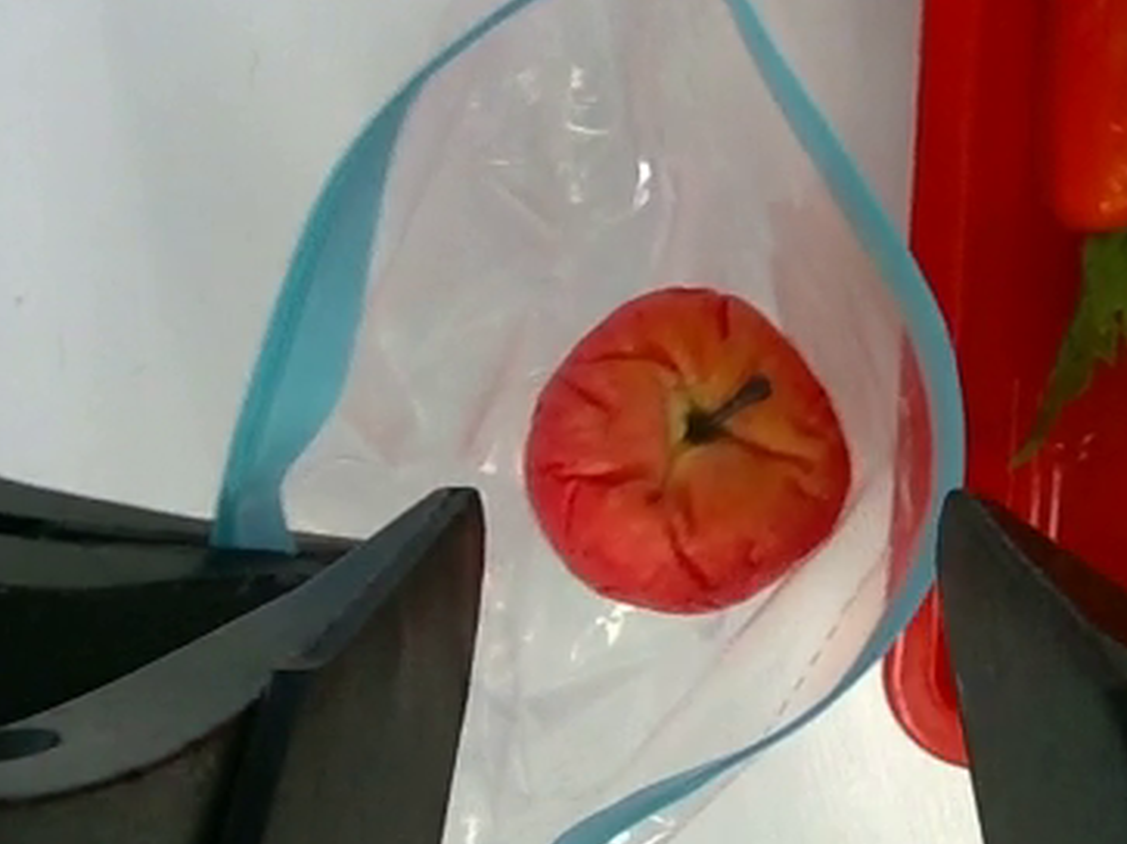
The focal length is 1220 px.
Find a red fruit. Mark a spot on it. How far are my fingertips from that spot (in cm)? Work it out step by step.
Where the fingertips would meet: at (705, 522), depth ≈ 14.9 cm
Red fruit: at (690, 466), depth ≈ 21.4 cm
Forward = object depth − fingertip depth = 21.4 − 14.9 = 6.5 cm
Right of the fingertips ≈ -0.3 cm
Down from the fingertips ≈ -0.1 cm
Total distance = √(forward² + right² + down²) = √(6.5² + (-0.3)² + (-0.1)²) = 6.5 cm
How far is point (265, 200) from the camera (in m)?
0.45
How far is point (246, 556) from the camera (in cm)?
18.2
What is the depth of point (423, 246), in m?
0.40
